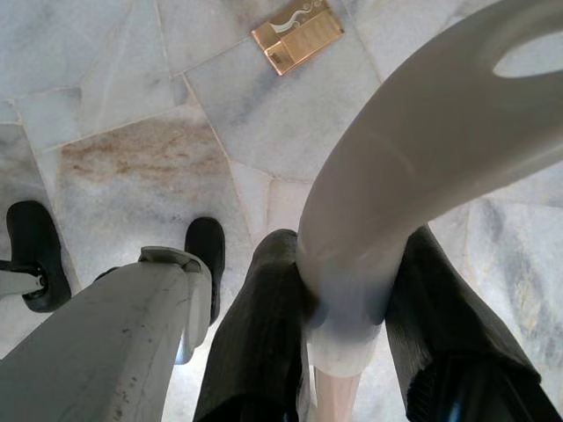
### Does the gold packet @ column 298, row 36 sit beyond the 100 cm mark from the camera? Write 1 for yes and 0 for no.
0

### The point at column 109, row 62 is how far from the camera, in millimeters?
620 mm.

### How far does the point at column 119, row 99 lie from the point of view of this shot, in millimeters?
626 mm.

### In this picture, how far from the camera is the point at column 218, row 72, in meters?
0.637 m.

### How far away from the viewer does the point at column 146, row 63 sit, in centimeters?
62.5 cm.

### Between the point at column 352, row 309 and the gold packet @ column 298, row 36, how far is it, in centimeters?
64.9 cm.

